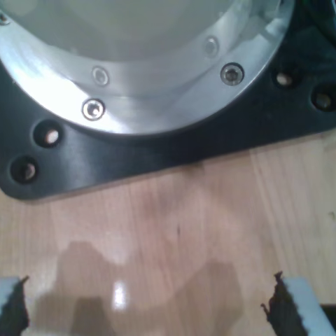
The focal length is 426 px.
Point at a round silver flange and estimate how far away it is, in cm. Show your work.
Location: (146, 84)
Edges: (5, 67), (265, 67)
Size in pixels = 265 - 5 = 260 px
Real size ~ 9.9 cm
Distance from the camera = focal length * real size / size in pixels = 426 * 9.9 / 260 = 16.2 cm
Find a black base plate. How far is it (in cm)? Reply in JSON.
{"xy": [166, 150], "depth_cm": 16.7}
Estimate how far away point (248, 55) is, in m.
0.157
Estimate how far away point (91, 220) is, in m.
0.172
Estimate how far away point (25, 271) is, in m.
0.172
